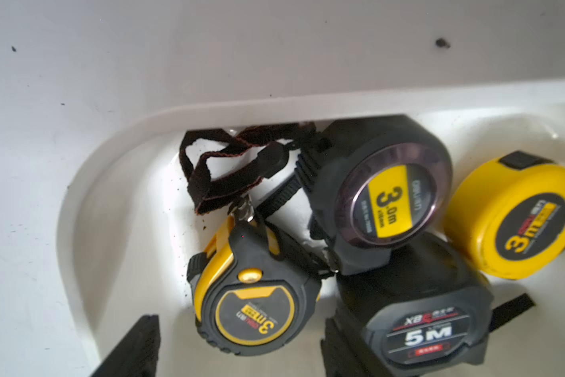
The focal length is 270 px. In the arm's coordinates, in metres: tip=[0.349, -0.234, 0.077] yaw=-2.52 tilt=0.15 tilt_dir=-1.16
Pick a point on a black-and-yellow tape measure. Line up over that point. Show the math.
Black-and-yellow tape measure: at (253, 277)
Where the gripper would land: (241, 274)
Offset right in the picture: about 0.005 m
Offset up in the picture: about -0.003 m
Picture right, in the arm's axes = (cos(yaw), sin(yaw)) = (cos(-2.52), sin(-2.52)) = (-0.813, -0.582)
Picture up, in the arm's axes = (-sin(yaw), cos(yaw)) = (0.582, -0.813)
Move = offset right * picture right + offset up * picture up = 0.005 * (-0.813, -0.582) + (-0.003) * (0.582, -0.813) = (-0.006, 0.000) m
Target = tip + move = (0.349, -0.234) + (-0.006, 0.000) = (0.343, -0.234) m
Distance to move = sqrt((-0.006)^2 + 0.000^2) = 0.006 m
Lined up to begin with (within 0.02 m)? 0.006 < 0.02, so yes
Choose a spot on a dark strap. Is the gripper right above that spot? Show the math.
Dark strap: at (213, 194)
Where the gripper would land: (241, 274)
Offset right in the picture: about -0.012 m
Offset up in the picture: about 0.032 m
Picture right, in the arm's axes = (cos(yaw), sin(yaw)) = (cos(-2.52), sin(-2.52)) = (-0.813, -0.582)
Picture up, in the arm's axes = (-sin(yaw), cos(yaw)) = (0.582, -0.813)
Move = offset right * picture right + offset up * picture up = -0.012 * (-0.813, -0.582) + 0.032 * (0.582, -0.813) = (0.028, -0.019) m
Target = tip + move = (0.349, -0.234) + (0.028, -0.019) = (0.377, -0.253) m
Distance to move = sqrt(0.028^2 + (-0.019)^2) = 0.034 m
Lined up (within 0.02 m)? 0.034 >= 0.02, so no
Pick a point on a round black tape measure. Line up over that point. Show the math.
Round black tape measure: at (375, 166)
Where the gripper would land: (241, 274)
Offset right in the picture: about 0.051 m
Offset up in the picture: about 0.049 m
Picture right, in the arm's axes = (cos(yaw), sin(yaw)) = (cos(-2.52), sin(-2.52)) = (-0.813, -0.582)
Picture up, in the arm's axes = (-sin(yaw), cos(yaw)) = (0.582, -0.813)
Move = offset right * picture right + offset up * picture up = 0.051 * (-0.813, -0.582) + 0.049 * (0.582, -0.813) = (-0.013, -0.070) m
Target = tip + move = (0.349, -0.234) + (-0.013, -0.070) = (0.336, -0.304) m
Distance to move = sqrt((-0.013)^2 + (-0.070)^2) = 0.071 m
Lined up to begin with (within 0.02 m)? 0.071 >= 0.02, so no
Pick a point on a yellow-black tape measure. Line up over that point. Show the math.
Yellow-black tape measure: at (526, 206)
Where the gripper would land: (241, 274)
Offset right in the picture: about 0.128 m
Offset up in the picture: about 0.026 m
Picture right, in the arm's axes = (cos(yaw), sin(yaw)) = (cos(-2.52), sin(-2.52)) = (-0.813, -0.582)
Picture up, in the arm's axes = (-sin(yaw), cos(yaw)) = (0.582, -0.813)
Move = offset right * picture right + offset up * picture up = 0.128 * (-0.813, -0.582) + 0.026 * (0.582, -0.813) = (-0.089, -0.096) m
Target = tip + move = (0.349, -0.234) + (-0.089, -0.096) = (0.260, -0.330) m
Distance to move = sqrt((-0.089)^2 + (-0.096)^2) = 0.131 m
Lined up to begin with (within 0.02 m)? 0.131 >= 0.02, so no
